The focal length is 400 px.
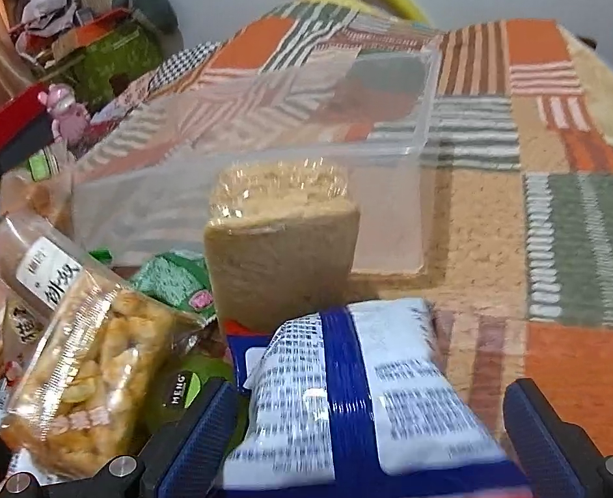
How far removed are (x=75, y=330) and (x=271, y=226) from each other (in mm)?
83

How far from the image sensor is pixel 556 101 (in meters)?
0.41

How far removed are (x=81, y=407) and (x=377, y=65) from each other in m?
0.28

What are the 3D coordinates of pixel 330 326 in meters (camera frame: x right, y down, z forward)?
(0.007, 0.024, 0.122)

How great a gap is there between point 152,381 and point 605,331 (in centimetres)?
18.8

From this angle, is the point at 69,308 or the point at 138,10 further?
the point at 138,10

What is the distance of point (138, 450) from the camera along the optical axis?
4.78 inches

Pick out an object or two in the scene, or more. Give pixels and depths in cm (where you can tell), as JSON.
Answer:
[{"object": "clear plastic box", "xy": [391, 215]}, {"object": "tan cracker block", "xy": [282, 241], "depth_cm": 13.9}]

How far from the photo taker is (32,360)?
119 mm

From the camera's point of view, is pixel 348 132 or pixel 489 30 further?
pixel 489 30

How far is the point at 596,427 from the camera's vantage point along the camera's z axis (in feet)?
0.35

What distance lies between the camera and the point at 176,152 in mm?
388

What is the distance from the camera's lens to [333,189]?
0.471 ft

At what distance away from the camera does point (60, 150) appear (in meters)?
0.22

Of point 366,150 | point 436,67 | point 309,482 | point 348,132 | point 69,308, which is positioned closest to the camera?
point 309,482

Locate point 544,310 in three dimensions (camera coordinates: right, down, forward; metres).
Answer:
(0.107, 0.027, 0.157)

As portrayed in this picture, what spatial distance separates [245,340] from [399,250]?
0.286 ft

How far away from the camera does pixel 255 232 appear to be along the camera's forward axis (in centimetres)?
13.5
